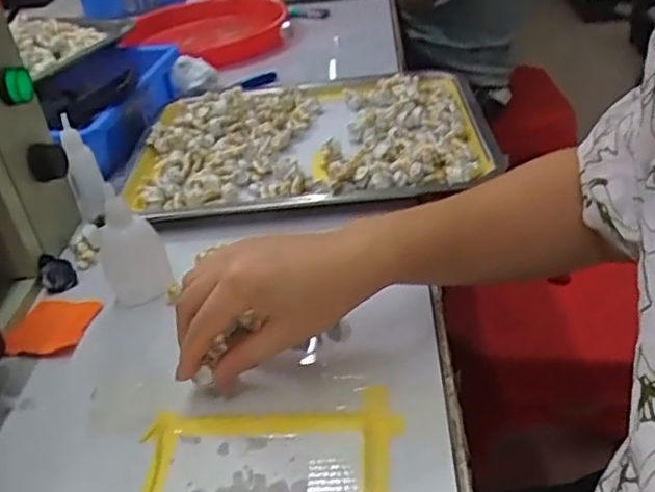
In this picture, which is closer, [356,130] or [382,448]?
[382,448]

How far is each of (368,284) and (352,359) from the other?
0.212 feet

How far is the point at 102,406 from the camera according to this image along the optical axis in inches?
15.59

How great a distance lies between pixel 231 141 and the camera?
0.637 meters

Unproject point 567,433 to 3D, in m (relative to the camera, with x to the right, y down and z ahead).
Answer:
(0.293, 0.229, 0.782)

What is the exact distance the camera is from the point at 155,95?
73.1 cm

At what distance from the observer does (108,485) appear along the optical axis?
0.356 meters

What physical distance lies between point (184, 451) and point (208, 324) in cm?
7.5

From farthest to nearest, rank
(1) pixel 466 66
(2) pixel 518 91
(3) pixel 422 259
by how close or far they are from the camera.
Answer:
(2) pixel 518 91 > (1) pixel 466 66 > (3) pixel 422 259

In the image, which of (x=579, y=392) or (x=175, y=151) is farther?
(x=579, y=392)

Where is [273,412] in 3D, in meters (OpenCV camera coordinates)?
(-0.032, 0.099, 0.382)

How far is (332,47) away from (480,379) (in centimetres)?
56.5

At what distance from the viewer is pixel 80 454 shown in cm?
36.8

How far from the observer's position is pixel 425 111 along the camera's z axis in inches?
25.92

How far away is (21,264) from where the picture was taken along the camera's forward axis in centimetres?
50.2

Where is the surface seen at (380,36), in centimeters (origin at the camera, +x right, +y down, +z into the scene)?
(9.2, -36.8, 112.3)

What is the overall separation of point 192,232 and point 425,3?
0.700 meters

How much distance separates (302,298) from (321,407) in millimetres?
73

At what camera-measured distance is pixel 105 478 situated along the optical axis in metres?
0.359

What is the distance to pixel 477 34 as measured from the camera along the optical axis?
1216 millimetres

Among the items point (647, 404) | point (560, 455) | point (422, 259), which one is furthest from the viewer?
point (560, 455)

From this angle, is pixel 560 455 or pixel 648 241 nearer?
pixel 648 241

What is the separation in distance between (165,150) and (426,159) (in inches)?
10.62
